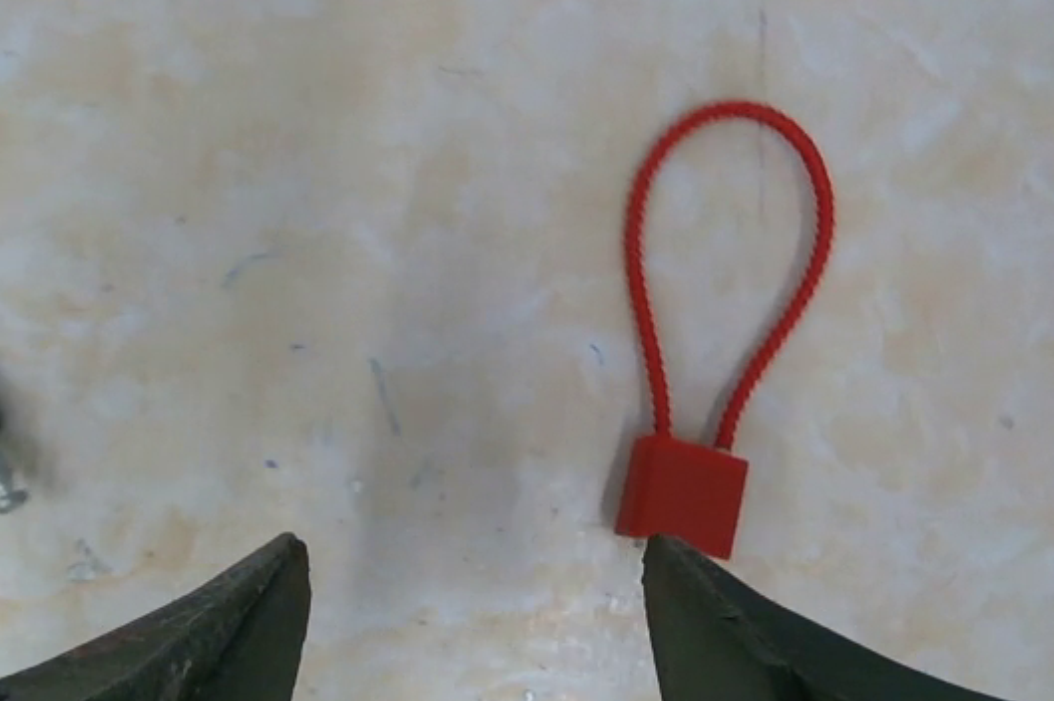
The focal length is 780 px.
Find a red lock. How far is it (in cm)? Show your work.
Location: (686, 486)
Opposite edges: (639, 537), (762, 106)
Apparent size = sqrt((762 - 639)^2 + (537 - 106)^2) = 448 px
True size ≈ 13.9 cm
Depth = focal length * true size / apparent size = 780 * 13.9 / 448 = 24.2 cm
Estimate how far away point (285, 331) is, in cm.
23.1
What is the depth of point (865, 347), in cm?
25.0
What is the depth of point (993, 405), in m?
0.26
